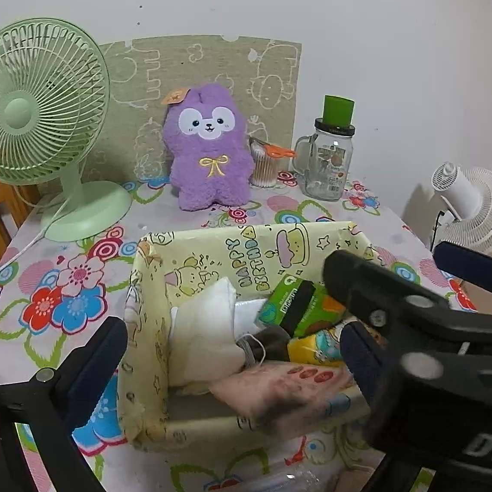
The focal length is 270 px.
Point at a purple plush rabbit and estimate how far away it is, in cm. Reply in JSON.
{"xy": [203, 131], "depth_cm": 37.6}
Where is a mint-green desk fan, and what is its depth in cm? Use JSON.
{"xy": [33, 92], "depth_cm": 18.3}
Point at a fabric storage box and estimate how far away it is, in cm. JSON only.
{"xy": [172, 265], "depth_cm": 22.0}
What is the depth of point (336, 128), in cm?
37.4
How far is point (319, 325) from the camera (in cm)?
18.9
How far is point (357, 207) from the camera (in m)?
0.444
